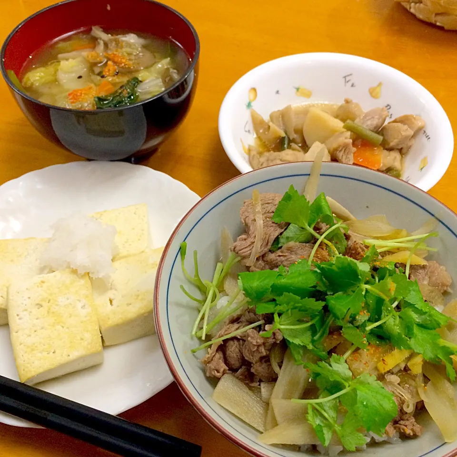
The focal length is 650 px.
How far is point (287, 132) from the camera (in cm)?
45.1
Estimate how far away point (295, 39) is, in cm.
53.7
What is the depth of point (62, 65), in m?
0.432
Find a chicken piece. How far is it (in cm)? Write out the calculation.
Location: (273, 157)
Opposite edges: (249, 159), (304, 156)
Size in pixels = sqrt((304 - 249)**2 + (159 - 156)**2) = 55 px
Physical size ~ 3.6 cm
Depth = focal length * physical size / size in pixels = 650 * 3.6 / 55 = 42.5 cm
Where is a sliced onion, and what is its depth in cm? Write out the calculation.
Location: (257, 227)
Opposite edges: (253, 264), (257, 191)
Size in pixels = sqrt((257 - 253)**2 + (264 - 191)**2) = 73 px
Physical size ~ 3.7 cm
Depth = focal length * physical size / size in pixels = 650 * 3.7 / 73 = 32.9 cm
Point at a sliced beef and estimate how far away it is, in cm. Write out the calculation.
Location: (289, 256)
Opposite edges: (251, 266), (325, 249)
Size in pixels = sqrt((325 - 251)**2 + (266 - 249)**2) = 76 px
Physical size ~ 3.8 cm
Depth = focal length * physical size / size in pixels = 650 * 3.8 / 76 = 32.5 cm
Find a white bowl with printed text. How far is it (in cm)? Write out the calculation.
Location: (334, 90)
Opposite edges: (232, 88), (449, 123)
Size in pixels = sqrt((449 - 232)**2 + (123 - 88)**2) = 220 px
Physical size ~ 15.3 cm
Depth = focal length * physical size / size in pixels = 650 * 15.3 / 220 = 45.2 cm
